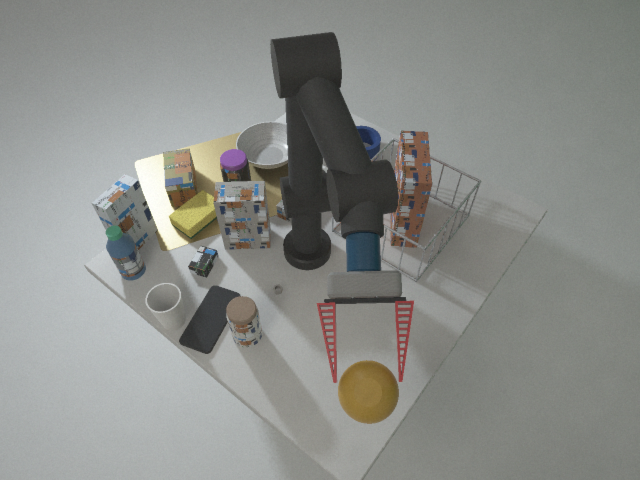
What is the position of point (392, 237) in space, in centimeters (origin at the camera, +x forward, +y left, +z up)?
(114.8, -16.5, 0.6)

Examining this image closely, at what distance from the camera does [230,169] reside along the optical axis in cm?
119.7

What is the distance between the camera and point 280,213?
1212mm

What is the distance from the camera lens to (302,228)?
1048 mm

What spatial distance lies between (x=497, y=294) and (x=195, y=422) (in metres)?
1.167

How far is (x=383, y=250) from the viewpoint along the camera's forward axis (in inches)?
43.97

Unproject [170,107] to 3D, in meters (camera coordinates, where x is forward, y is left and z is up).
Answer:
(2.593, 0.770, 0.682)

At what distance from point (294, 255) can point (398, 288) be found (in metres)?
0.448

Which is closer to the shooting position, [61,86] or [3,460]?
[3,460]

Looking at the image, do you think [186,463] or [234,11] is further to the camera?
[234,11]

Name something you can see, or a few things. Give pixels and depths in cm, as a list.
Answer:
- bowl [368,392]: 68.1 cm
- box [203,261]: 111.4 cm

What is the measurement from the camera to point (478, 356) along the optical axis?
1743 mm

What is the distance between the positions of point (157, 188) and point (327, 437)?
0.753 m

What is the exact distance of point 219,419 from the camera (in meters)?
1.611

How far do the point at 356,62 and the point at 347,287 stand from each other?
239.3 centimetres

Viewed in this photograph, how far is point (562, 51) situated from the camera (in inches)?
114.42

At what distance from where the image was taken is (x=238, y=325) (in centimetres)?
94.6

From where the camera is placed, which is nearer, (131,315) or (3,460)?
(3,460)
